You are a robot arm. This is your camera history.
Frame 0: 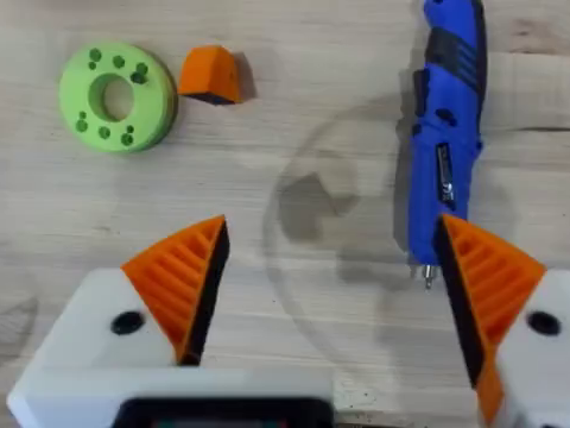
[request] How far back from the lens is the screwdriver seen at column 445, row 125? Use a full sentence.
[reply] Seen from the camera, the screwdriver seen at column 445, row 125 lies at a depth of 310 millimetres.
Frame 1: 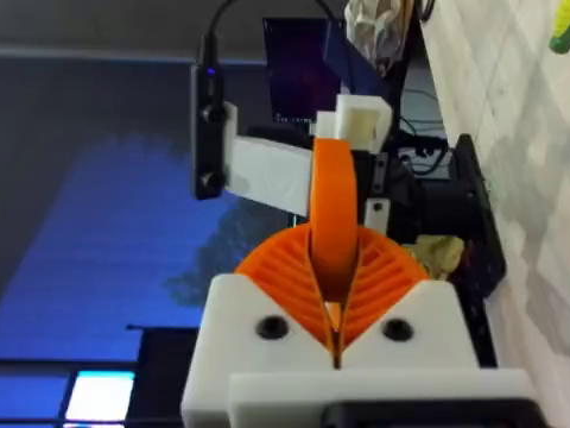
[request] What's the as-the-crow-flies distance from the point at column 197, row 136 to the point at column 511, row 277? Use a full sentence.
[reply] The 3D distance between the point at column 197, row 136 and the point at column 511, row 277 comes to 328 millimetres.
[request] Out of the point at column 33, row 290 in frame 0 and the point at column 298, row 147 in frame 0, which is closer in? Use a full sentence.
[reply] The point at column 33, row 290 in frame 0 and the point at column 298, row 147 in frame 0 differ in depth, and the closer of them is the point at column 298, row 147 in frame 0.
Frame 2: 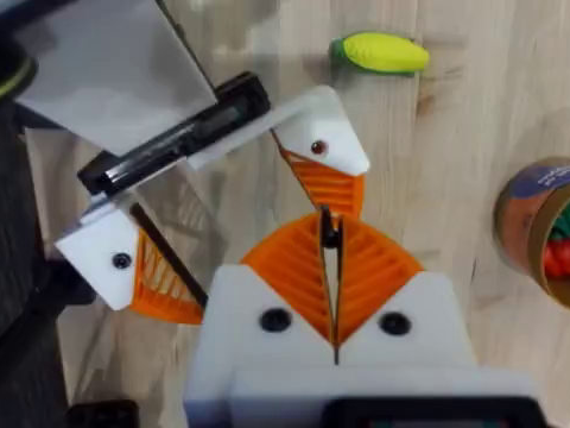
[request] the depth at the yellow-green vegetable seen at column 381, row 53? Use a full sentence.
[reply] The photo places the yellow-green vegetable seen at column 381, row 53 at a depth of 378 millimetres.
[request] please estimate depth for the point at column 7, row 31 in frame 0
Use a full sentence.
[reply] The point at column 7, row 31 in frame 0 appears at a camera distance of 384 millimetres.
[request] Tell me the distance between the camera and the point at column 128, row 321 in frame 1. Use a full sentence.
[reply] From where the picture was taken, the point at column 128, row 321 in frame 1 is about 2565 millimetres away.
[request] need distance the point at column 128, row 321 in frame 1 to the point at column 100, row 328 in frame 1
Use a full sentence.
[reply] The distance from the point at column 128, row 321 in frame 1 to the point at column 100, row 328 in frame 1 is 152 millimetres.
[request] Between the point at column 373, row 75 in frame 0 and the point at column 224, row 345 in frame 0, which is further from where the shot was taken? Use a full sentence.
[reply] Of the point at column 224, row 345 in frame 0 and the point at column 373, row 75 in frame 0, the one with the larger depth is the point at column 224, row 345 in frame 0.
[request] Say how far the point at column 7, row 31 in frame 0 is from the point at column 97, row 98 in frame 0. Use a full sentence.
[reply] The point at column 97, row 98 in frame 0 lies at a distance from the point at column 7, row 31 in frame 0 of about 98 millimetres.
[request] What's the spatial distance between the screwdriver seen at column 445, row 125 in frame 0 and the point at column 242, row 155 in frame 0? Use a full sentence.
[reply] A string stretched from the screwdriver seen at column 445, row 125 in frame 0 to the point at column 242, row 155 in frame 0 would measure 167 millimetres.
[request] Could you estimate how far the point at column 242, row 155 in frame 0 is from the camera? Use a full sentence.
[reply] The point at column 242, row 155 in frame 0 sits 374 millimetres from the camera.
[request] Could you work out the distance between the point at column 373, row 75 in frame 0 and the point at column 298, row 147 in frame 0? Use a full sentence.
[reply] Going straight from the point at column 373, row 75 in frame 0 to the point at column 298, row 147 in frame 0 covers 85 millimetres.
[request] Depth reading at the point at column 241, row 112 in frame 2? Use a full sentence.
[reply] The camera is separated from the point at column 241, row 112 in frame 2 by 222 millimetres.
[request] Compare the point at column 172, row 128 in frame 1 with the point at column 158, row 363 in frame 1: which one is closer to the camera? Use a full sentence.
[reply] When the point at column 172, row 128 in frame 1 and the point at column 158, row 363 in frame 1 are compared by distance to the camera, the closer is the point at column 158, row 363 in frame 1.
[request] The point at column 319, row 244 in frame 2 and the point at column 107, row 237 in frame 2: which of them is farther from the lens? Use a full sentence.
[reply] Comparing how far the point at column 319, row 244 in frame 2 and the point at column 107, row 237 in frame 2 are from the camera, the farther is the point at column 107, row 237 in frame 2.
